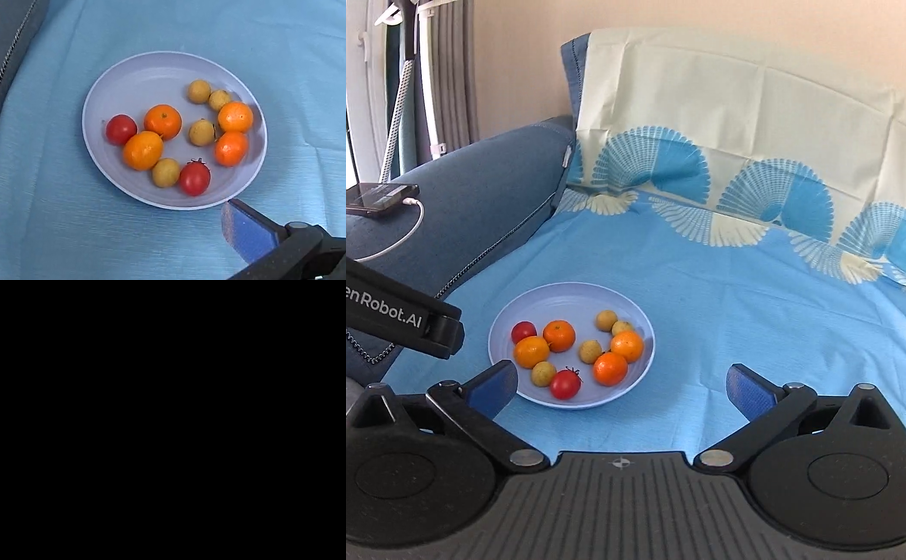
(1) Depth reading at the surface at (x=68, y=160)?
Solution: 33.4cm
(2) Straight-line distance, the pale blue plate at (x=142, y=74) to the surface at (x=38, y=151)?
Solution: 14.8cm
(3) Work out whether the surface at (x=326, y=70) or the pale blue plate at (x=142, y=74) is the more distant one.
Solution: the surface at (x=326, y=70)
